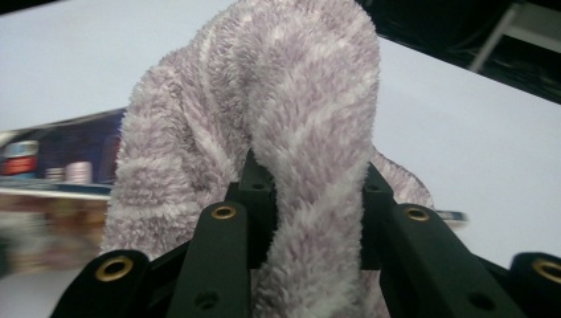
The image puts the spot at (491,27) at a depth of 143 cm.
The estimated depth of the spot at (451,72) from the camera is 32 cm.
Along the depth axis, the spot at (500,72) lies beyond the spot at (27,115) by 134 cm.
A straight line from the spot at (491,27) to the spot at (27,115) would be 186 cm long.
